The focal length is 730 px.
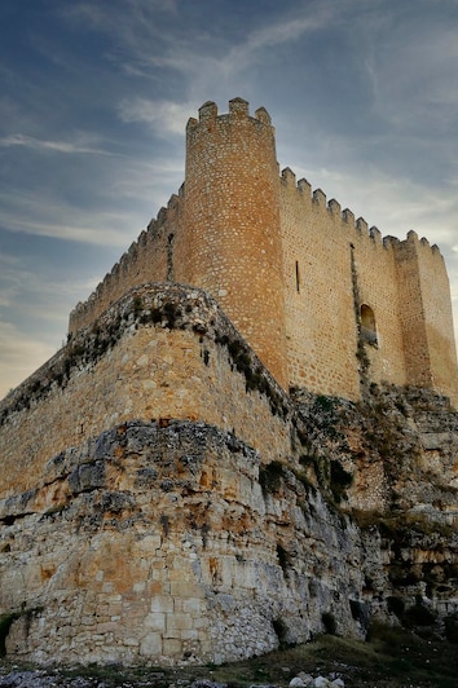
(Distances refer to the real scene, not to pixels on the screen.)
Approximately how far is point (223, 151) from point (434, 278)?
1310 cm

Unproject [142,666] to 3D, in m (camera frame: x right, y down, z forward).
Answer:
(-1.28, 4.79, 10.75)

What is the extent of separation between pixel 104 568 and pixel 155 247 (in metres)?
18.4

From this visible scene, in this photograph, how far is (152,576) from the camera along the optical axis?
38.4 feet

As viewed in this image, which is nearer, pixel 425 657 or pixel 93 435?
pixel 93 435

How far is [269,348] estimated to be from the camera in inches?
823

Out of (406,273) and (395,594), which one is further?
(406,273)

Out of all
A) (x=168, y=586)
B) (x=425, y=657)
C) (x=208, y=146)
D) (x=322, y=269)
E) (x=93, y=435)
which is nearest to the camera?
(x=168, y=586)

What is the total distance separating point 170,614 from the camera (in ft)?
37.5

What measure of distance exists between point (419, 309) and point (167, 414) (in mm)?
19445

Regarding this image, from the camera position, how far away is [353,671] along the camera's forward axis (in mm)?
12587

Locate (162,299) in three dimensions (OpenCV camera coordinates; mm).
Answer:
(-1362, -912, 14960)

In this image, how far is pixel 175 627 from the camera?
37.2 feet

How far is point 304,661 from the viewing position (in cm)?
1236

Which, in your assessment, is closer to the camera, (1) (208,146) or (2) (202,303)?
(2) (202,303)

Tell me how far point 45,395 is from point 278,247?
367 inches

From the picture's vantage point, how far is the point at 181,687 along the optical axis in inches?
379

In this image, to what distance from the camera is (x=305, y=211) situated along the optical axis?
28.1 meters

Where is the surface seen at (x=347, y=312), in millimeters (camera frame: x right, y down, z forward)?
(4526, -1212, 27904)

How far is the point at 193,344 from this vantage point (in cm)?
1454

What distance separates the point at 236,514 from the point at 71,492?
3078 mm

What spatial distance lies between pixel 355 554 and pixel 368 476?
4.13 meters

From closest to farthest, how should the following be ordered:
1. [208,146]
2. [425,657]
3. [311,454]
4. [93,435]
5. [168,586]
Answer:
[168,586]
[93,435]
[425,657]
[311,454]
[208,146]
